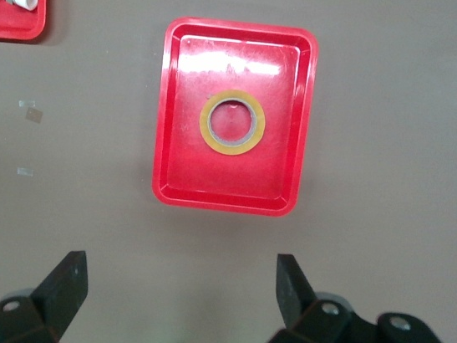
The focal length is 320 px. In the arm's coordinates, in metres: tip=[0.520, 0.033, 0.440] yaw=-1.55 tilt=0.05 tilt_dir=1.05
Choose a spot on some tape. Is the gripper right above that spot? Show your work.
Tape: pixel (232, 148)
Going straight down, the gripper lands at: (207, 153)
Error right in the image ≈ 0.044 m
Error up in the image ≈ 0.014 m
Image right, in the arm's axes = (cos(yaw), sin(yaw)) = (cos(-1.55), sin(-1.55)) = (0.021, -1.000)
Image up, in the arm's axes = (-sin(yaw), cos(yaw)) = (1.000, 0.021)
Move = error right × image right + error up × image up = 0.044 × (0.021, -1.000) + 0.014 × (1.000, 0.021) = (0.015, -0.044) m
Goal = tip + move = (0.520, 0.033) + (0.015, -0.044) = (0.535, -0.011) m
Length of the move = √(0.015² + (-0.044)²) = 0.046 m
Lined up (within 0.02 m)? 0.046 ≥ 0.02, so no
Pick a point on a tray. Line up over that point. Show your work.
Tray: pixel (188, 171)
Going straight down, the gripper lands at: (207, 153)
Error right in the image ≈ -0.038 m
Error up in the image ≈ -0.034 m
Image right, in the arm's axes = (cos(yaw), sin(yaw)) = (cos(-1.55), sin(-1.55)) = (0.021, -1.000)
Image up, in the arm's axes = (-sin(yaw), cos(yaw)) = (1.000, 0.021)
Move = error right × image right + error up × image up = -0.038 × (0.021, -1.000) + (-0.034) × (1.000, 0.021) = (-0.035, 0.037) m
Goal = tip + move = (0.520, 0.033) + (-0.035, 0.037) = (0.485, 0.070) m
Length of the move = √((-0.035)² + 0.037²) = 0.051 m
Lined up to begin with (within 0.02 m)? 0.051 ≥ 0.02, so no
